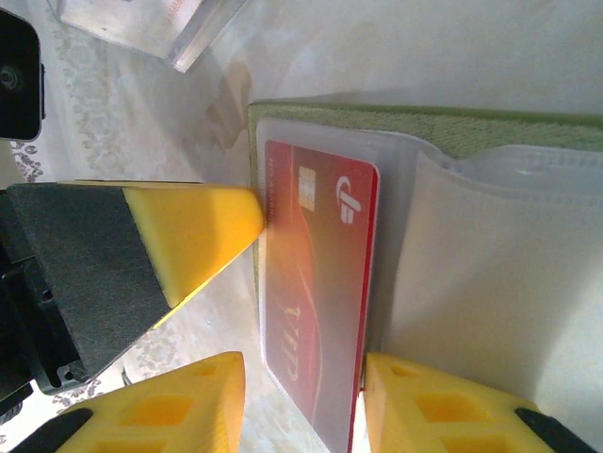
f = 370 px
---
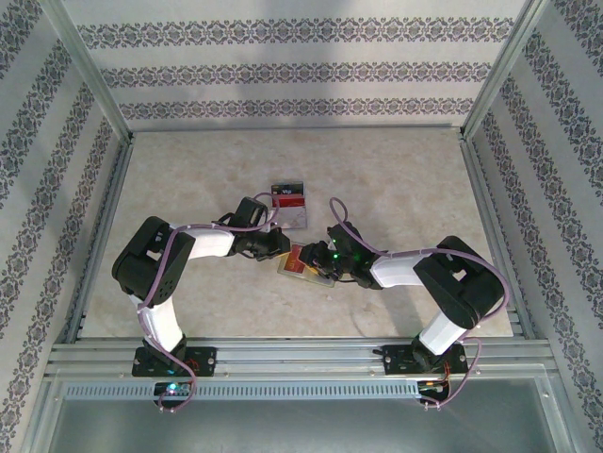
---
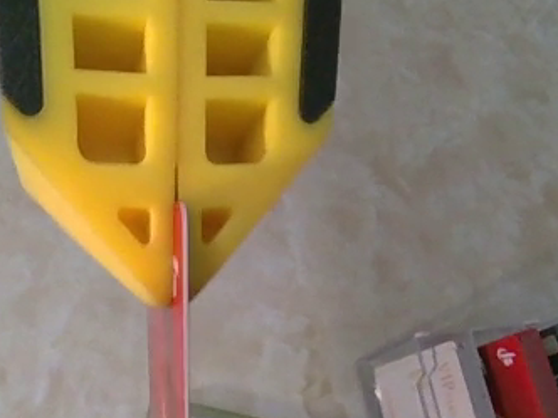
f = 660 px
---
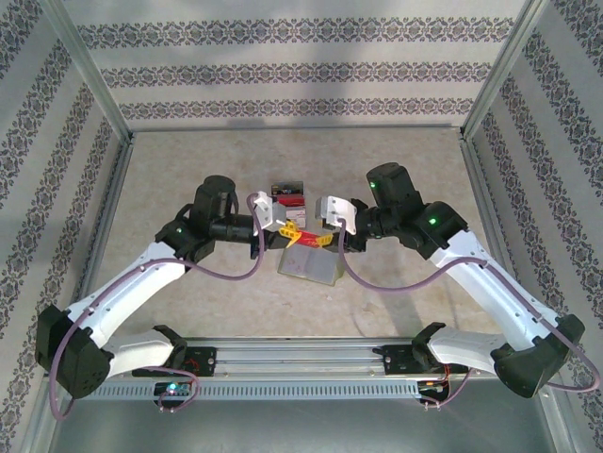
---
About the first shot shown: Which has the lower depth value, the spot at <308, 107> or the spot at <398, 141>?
the spot at <398, 141>
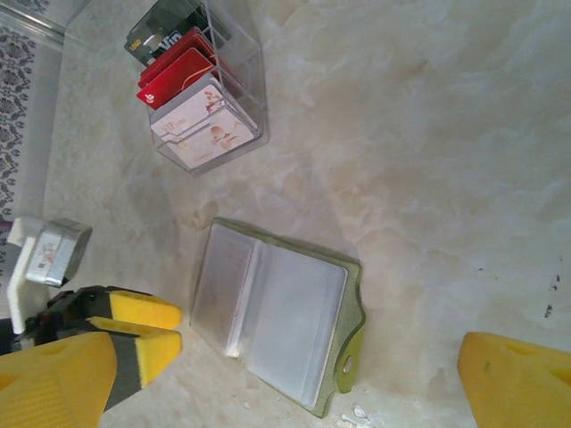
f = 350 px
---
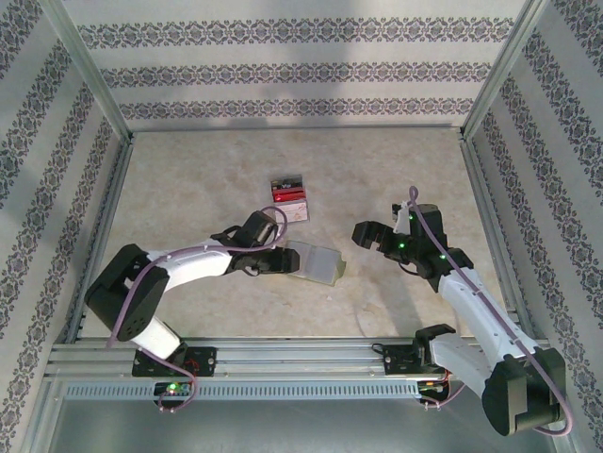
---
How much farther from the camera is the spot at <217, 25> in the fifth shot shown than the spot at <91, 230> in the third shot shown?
17.9 cm
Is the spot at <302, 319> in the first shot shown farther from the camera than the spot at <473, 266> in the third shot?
no
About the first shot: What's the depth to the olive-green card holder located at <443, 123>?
about 7.2 cm
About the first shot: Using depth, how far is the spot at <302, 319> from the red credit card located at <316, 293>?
about 1.4 cm
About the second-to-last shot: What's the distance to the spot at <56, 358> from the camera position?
about 7.5 cm
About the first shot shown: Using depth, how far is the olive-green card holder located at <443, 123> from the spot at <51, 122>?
about 69.0 cm
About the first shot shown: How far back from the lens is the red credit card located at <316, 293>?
about 10.4 cm
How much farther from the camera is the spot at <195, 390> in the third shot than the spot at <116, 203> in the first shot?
27.7 cm
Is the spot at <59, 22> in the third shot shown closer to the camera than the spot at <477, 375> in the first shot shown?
no
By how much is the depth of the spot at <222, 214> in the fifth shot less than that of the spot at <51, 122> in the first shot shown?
26.6 cm
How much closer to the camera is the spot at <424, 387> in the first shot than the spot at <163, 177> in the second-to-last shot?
32.5 cm
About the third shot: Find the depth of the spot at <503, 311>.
about 46.6 cm
